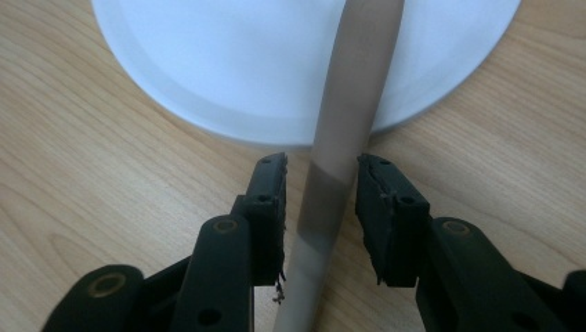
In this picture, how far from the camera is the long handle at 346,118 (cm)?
Approximately 9.1 cm
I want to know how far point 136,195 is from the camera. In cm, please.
Approximately 14.4 cm
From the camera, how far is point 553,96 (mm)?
Approximately 131 mm
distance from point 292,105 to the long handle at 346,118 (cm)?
Approximately 4.6 cm
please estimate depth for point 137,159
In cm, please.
Approximately 14.6 cm
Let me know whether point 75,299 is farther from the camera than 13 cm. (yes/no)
No
